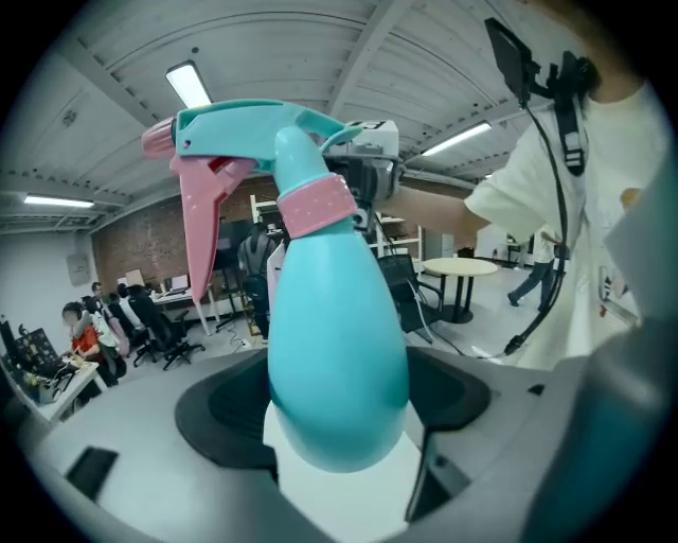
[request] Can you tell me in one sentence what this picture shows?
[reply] A fisheye view of an office-like room with a teal and pink spray bottle close up in front, a person in a pale T-shirt on the right, and people sitting at desks in the background.
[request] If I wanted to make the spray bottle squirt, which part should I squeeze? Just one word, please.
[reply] Trigger
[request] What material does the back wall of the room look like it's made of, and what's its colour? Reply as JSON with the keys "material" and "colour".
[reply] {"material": "brick", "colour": "reddish-brown"}
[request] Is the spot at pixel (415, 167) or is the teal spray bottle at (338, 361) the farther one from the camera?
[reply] spot at pixel (415, 167)
